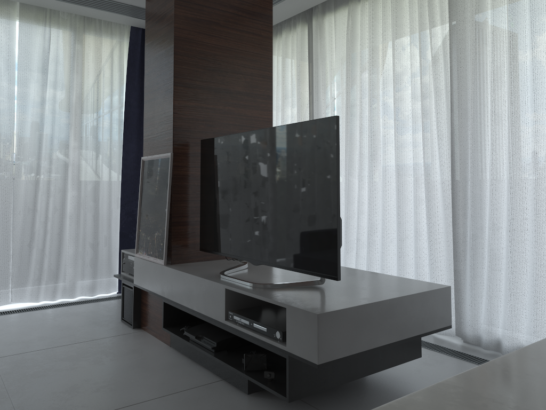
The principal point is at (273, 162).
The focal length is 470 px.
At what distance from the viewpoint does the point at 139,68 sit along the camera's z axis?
464 centimetres

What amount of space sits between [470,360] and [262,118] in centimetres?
202

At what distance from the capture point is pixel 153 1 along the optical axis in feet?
10.9

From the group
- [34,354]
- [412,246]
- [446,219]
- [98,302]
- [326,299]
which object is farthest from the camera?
[98,302]

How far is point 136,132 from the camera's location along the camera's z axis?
15.0 feet

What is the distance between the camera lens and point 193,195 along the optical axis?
10.1 feet

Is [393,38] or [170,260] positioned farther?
[393,38]

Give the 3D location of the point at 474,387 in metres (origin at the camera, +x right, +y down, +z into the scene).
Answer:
(0.22, 0.24, 0.50)

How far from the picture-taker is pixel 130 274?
3567 millimetres

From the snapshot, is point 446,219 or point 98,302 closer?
point 446,219

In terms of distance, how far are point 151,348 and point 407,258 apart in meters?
1.82

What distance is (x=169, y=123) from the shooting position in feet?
10.00

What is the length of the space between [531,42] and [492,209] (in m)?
0.98

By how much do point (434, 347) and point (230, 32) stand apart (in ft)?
8.04

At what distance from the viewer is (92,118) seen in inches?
171

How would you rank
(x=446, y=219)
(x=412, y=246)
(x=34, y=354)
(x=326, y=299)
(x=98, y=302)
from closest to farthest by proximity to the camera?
(x=326, y=299) → (x=34, y=354) → (x=446, y=219) → (x=412, y=246) → (x=98, y=302)

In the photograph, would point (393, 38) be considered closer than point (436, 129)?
No

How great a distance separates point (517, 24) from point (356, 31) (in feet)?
4.41

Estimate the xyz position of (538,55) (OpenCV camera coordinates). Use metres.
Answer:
(1.49, -0.60, 2.65)

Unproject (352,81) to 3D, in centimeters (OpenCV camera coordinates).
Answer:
(64, -66, 379)

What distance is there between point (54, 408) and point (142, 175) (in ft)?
5.27

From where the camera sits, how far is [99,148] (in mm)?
4334

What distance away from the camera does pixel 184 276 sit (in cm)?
267
